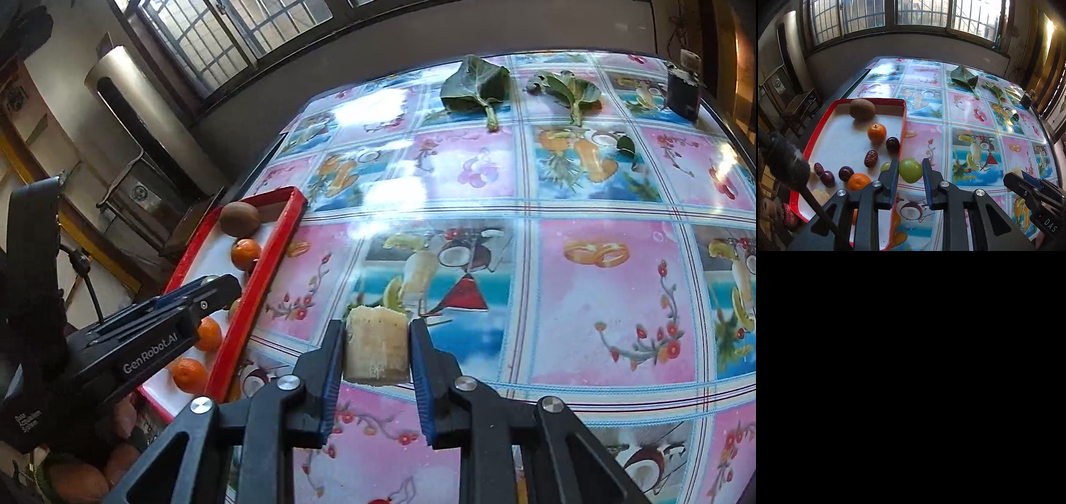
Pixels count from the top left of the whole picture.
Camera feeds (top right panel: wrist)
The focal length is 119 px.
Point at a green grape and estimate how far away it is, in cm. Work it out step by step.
Pixel: (910, 170)
Opposite edges: (900, 161), (919, 179)
Apparent size = √((919 - 900)² + (179 - 161)²) = 26 px
Real size ≈ 2.6 cm
Depth = focal length · real size / apparent size = 119 · 2.6 / 26 = 11.9 cm
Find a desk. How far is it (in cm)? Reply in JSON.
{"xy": [970, 116], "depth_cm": 27.6}
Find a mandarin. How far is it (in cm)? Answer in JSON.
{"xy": [877, 132], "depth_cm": 20.3}
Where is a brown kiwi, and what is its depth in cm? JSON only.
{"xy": [862, 109], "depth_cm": 23.5}
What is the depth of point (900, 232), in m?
0.127
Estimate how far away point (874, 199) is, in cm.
6.5
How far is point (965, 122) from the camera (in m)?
0.262
